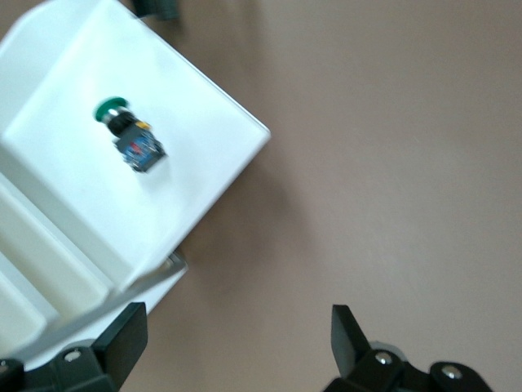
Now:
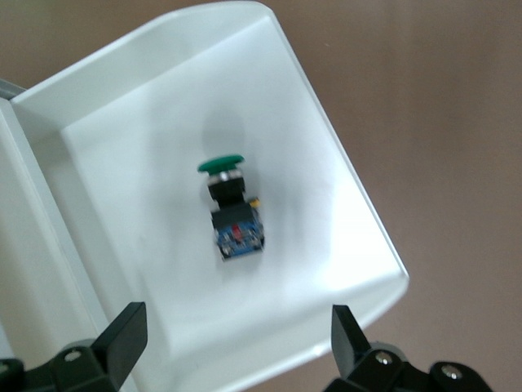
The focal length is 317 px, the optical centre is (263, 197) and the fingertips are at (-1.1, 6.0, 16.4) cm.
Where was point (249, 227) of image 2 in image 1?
[141, 140]
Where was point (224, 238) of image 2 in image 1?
[129, 155]
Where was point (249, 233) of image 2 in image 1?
[142, 144]
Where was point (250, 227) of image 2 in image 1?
[142, 139]
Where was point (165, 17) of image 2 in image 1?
[19, 25]
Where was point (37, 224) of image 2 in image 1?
out of view
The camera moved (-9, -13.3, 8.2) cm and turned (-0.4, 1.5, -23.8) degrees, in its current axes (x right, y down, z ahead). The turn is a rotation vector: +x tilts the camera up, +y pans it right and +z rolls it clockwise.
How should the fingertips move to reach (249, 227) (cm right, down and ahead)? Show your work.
Match in image 1: (141, 140)
Lens distortion: small
Corrected for the turn = (141, 140) rotated by (0.4, -1.5, 23.8) degrees = (166, 91)
Parallax in y = 91 − 227 = -136 px
Pixels from centre = 91 − 197 = -106 px
Depth = (focal length × move down − pixels from centre × move ahead) ÷ parallax = (317 × (-13.3) − (-106) × 8.2) ÷ (-136) = (-4216.1 − (-869.2)) ÷ (-136) = -3346.9 ÷ (-136) = 24.6 cm
Right of the camera = (x − centre x) × depth ÷ focal length = (249 − 263) × 24.6 ÷ 317 = -1.1 cm
Down from the camera = (y − centre y) × depth ÷ focal length = (227 − 197) × 24.6 ÷ 317 = 2.3 cm
From the fingertips = (right, down, depth) − fingertips = (-1.1, 2.3, 24.6) − (-1.1, 6.0, 16.4) = (0.0, -3.7, 8.2) cm
Between the fingers? no
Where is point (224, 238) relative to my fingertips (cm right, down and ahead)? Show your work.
Match in image 1: (129, 155)
Lens distortion: small
Corrected for the turn = (129, 155) rotated by (0.4, -1.5, 23.8) degrees = (148, 100)
Parallax in y = 100 − 238 = -138 px
Pixels from centre = 100 − 197 = -97 px
Depth = (focal length × move down − pixels from centre × move ahead) ÷ parallax = (317 × (-13.3) − (-97) × 8.2) ÷ (-138) = (-4216.1 − (-795.4)) ÷ (-138) = -3420.7 ÷ (-138) = 24.8 cm
Right of the camera = (x − centre x) × depth ÷ focal length = (224 − 263) × 24.8 ÷ 317 = -3.1 cm
Down from the camera = (y − centre y) × depth ÷ focal length = (238 − 197) × 24.8 ÷ 317 = 3.2 cm
From the fingertips = (right, down, depth) − fingertips = (-3.1, 3.2, 24.8) − (-1.1, 6.0, 16.4) = (-2.0, -2.8, 8.4) cm
Between the fingers? no
